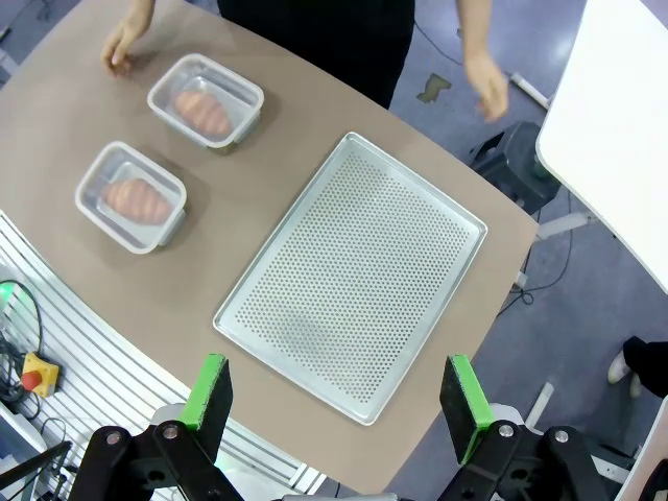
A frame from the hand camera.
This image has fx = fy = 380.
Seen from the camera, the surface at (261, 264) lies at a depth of 60.0cm.
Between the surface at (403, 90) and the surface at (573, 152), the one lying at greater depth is the surface at (403, 90).
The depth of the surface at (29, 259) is 67.9cm.
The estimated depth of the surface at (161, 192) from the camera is 58.9cm.
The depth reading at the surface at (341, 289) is 60.8cm.
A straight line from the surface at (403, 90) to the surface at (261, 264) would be 142.4cm long.
